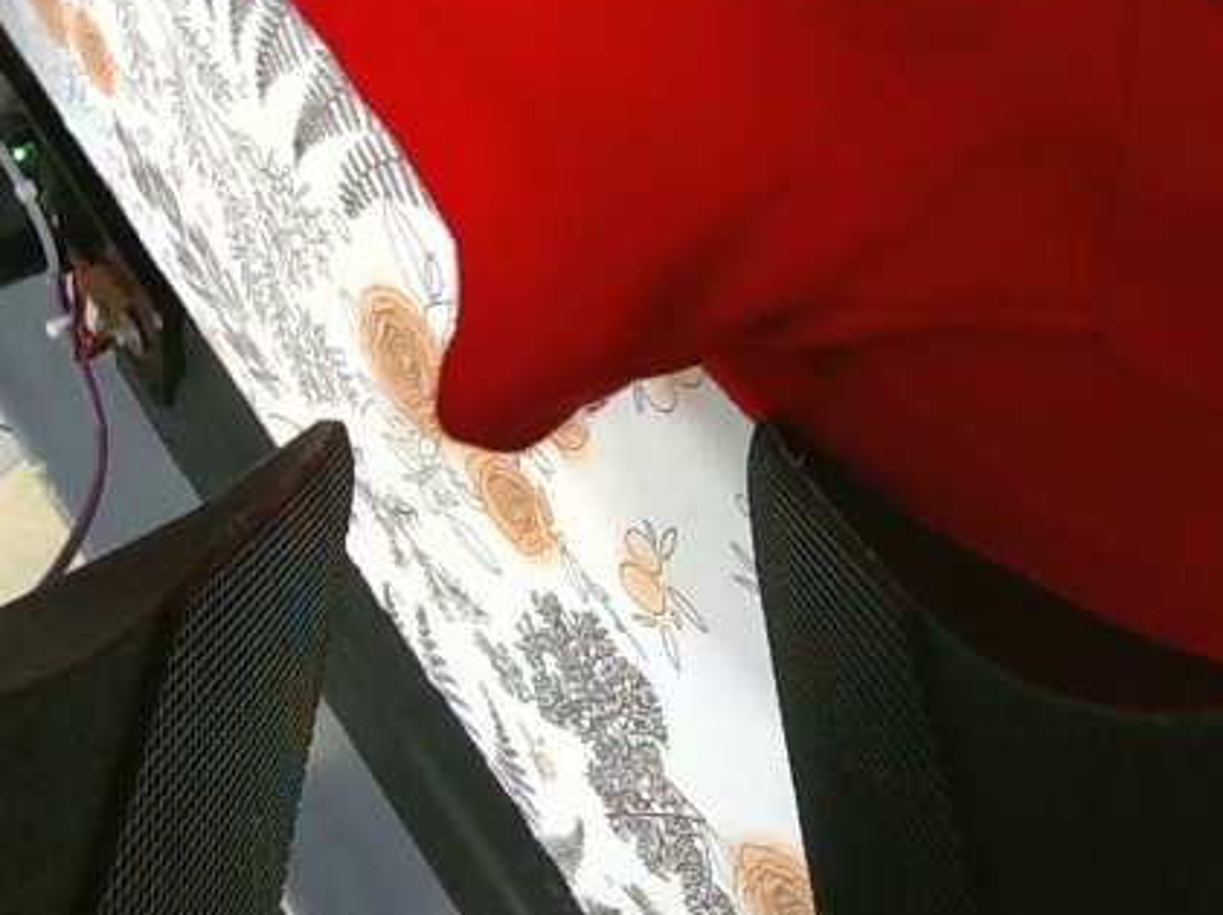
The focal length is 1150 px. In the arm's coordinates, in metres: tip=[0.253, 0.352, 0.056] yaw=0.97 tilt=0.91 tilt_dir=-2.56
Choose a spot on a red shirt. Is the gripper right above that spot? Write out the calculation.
Red shirt: pixel (849, 24)
Going straight down, the gripper lands at: (754, 334)
Gap right in the image ≈ 0.029 m
Gap up in the image ≈ 0.061 m
Image right, in the arm's axes = (cos(yaw), sin(yaw)) = (cos(0.97), sin(0.97)) = (0.565, 0.825)
Image up, in the arm's axes = (-sin(yaw), cos(yaw)) = (-0.825, 0.565)
Move = gap right × image right + gap up × image up = 0.029 × (0.565, 0.825) + 0.061 × (-0.825, 0.565) = (-0.034, 0.058) m
New position = tip + move = (0.253, 0.352) + (-0.034, 0.058) = (0.219, 0.410) m
Distance to move = √((-0.034)² + 0.058²) = 0.067 m
Lined up (within 0.02 m)? 0.067 ≥ 0.02, so no
